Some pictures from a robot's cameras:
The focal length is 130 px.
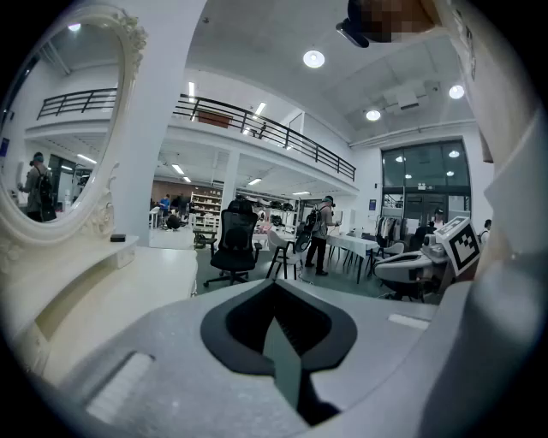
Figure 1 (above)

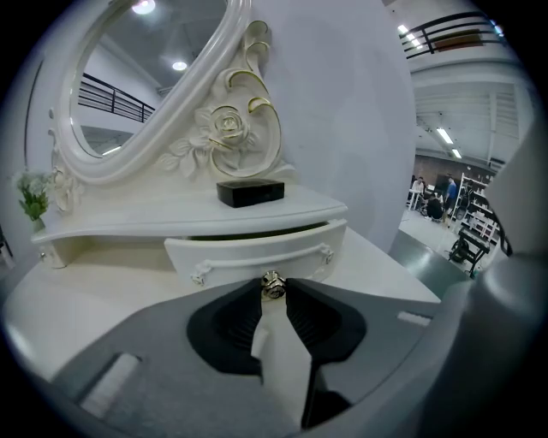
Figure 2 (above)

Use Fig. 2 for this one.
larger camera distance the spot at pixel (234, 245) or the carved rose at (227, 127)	the carved rose at (227, 127)
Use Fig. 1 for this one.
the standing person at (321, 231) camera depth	2.45 metres
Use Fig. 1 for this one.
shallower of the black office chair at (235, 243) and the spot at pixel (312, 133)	the black office chair at (235, 243)
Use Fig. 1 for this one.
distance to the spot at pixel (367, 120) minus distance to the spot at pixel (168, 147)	0.91 metres
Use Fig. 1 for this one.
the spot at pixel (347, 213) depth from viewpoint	5.19 metres
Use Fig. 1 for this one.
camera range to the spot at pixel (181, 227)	4.72 metres
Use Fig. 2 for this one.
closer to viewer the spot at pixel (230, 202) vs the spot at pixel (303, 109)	the spot at pixel (230, 202)
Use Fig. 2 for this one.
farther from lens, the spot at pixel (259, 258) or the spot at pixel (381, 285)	the spot at pixel (381, 285)
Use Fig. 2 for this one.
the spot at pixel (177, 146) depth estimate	0.17 metres
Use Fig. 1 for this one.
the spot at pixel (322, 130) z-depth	4.41 metres
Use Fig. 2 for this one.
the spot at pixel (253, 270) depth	0.11 metres
